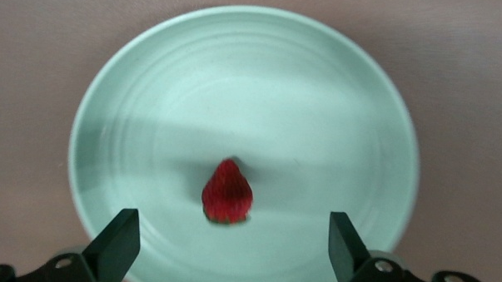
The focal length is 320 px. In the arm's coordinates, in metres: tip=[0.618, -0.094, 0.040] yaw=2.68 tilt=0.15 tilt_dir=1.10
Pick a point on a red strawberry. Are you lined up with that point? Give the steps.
Red strawberry: at (227, 193)
Where the gripper would land: (236, 206)
Error right in the picture ≈ -0.004 m
Error up in the picture ≈ 0.007 m
Picture right, in the arm's axes = (cos(yaw), sin(yaw)) = (cos(2.68), sin(2.68)) = (-0.895, 0.445)
Picture up, in the arm's axes = (-sin(yaw), cos(yaw)) = (-0.445, -0.895)
Move = error right · picture right + error up · picture up = -0.004 · (-0.895, 0.445) + 0.007 · (-0.445, -0.895) = (0.000, -0.008) m
New position = tip + move = (0.618, -0.094) + (0.000, -0.008) = (0.618, -0.102) m
Length of the move = √(0.000² + (-0.008)²) = 0.008 m
Lined up (within 0.02 m)? 0.008 < 0.02, so yes
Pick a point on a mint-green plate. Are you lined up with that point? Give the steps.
Mint-green plate: at (262, 86)
Where the gripper would land: (236, 206)
Error right in the picture ≈ 0.017 m
Error up in the picture ≈ 0.065 m
Picture right, in the arm's axes = (cos(yaw), sin(yaw)) = (cos(2.68), sin(2.68)) = (-0.895, 0.445)
Picture up, in the arm's axes = (-sin(yaw), cos(yaw)) = (-0.445, -0.895)
Move = error right · picture right + error up · picture up = 0.017 · (-0.895, 0.445) + 0.065 · (-0.445, -0.895) = (-0.044, -0.051) m
New position = tip + move = (0.618, -0.094) + (-0.044, -0.051) = (0.574, -0.145) m
Length of the move = √((-0.044)² + (-0.051)²) = 0.067 m
Lined up (within 0.02 m)? 0.067 ≥ 0.02, so no
